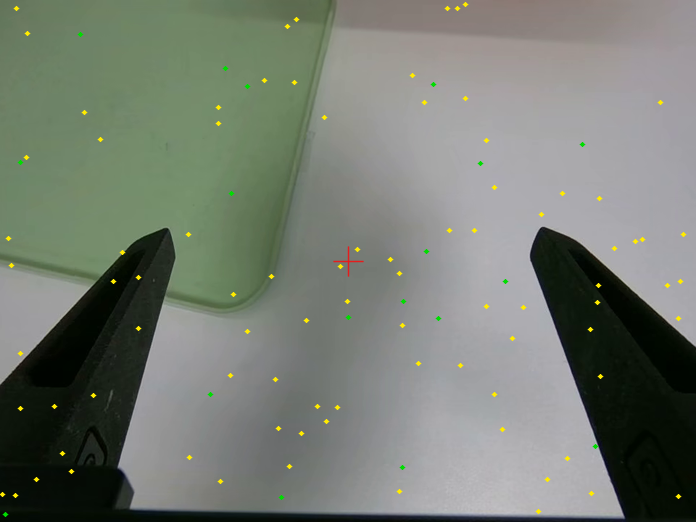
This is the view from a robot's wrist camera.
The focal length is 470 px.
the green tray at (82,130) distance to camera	361 mm.
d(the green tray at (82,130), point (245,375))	238 mm.
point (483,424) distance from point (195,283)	211 mm.
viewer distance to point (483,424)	289 mm.
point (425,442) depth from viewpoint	291 mm.
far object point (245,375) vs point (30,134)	Point (30,134).
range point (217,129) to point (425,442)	262 mm.
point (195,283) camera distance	327 mm.
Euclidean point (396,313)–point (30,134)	330 mm.
